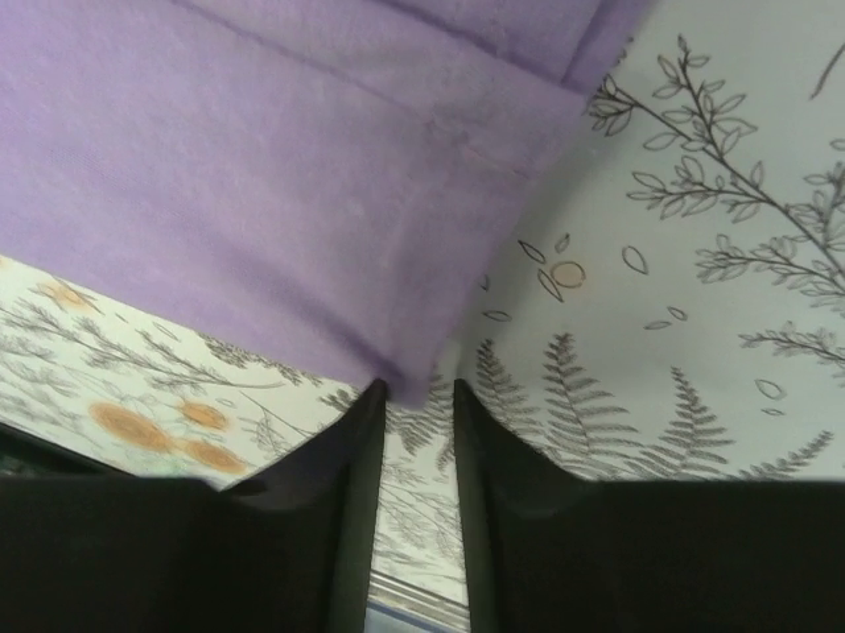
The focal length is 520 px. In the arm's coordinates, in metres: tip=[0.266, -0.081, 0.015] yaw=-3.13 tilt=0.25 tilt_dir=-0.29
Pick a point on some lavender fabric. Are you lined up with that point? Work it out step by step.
Lavender fabric: pixel (295, 178)
Going straight down, the gripper lands at: (420, 381)
Gap right in the image ≈ -0.029 m
Gap up in the image ≈ 0.061 m
Image right, in the arm's axes = (cos(yaw), sin(yaw)) = (cos(-3.13), sin(-3.13)) = (-1.000, -0.012)
Image up, in the arm's axes = (-sin(yaw), cos(yaw)) = (0.012, -1.000)
Move = gap right × image right + gap up × image up = -0.029 × (-1.000, -0.012) + 0.061 × (0.012, -1.000) = (0.030, -0.061) m
Goal = tip + move = (0.266, -0.081) + (0.030, -0.061) = (0.296, -0.142) m
Distance to move = √(0.030² + (-0.061)²) = 0.068 m
Lined up (within 0.02 m)? 0.068 ≥ 0.02, so no
